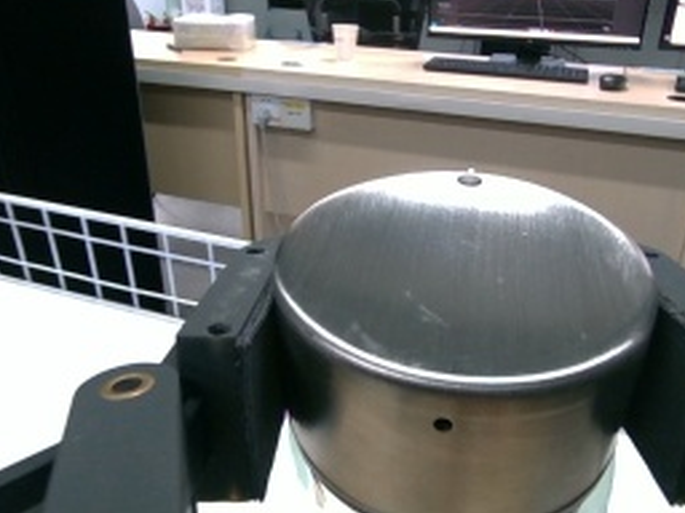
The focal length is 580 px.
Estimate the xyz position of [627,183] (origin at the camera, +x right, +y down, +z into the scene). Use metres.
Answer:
(0.667, -0.172, 1.303)

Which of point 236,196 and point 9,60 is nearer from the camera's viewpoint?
point 9,60

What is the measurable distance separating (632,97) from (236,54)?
1102mm

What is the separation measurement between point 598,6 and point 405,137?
63.2cm

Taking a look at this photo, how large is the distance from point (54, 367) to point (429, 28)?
1600 millimetres

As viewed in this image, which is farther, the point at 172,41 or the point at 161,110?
the point at 172,41

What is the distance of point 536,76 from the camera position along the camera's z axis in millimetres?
1439

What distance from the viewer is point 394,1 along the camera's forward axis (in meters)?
2.14

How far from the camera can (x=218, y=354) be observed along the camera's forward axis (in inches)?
2.48

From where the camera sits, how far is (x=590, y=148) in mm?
1298

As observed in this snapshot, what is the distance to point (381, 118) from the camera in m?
1.48

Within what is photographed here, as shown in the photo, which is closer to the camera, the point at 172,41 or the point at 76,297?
the point at 76,297

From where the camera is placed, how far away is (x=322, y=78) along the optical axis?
1.46 meters

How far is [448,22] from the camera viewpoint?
1.64 meters

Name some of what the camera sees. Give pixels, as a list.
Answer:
- brushed metal lid [466, 271]

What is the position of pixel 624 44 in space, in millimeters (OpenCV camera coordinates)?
(761, -573, 1487)

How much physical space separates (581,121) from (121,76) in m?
1.03

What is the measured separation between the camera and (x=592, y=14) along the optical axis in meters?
1.49
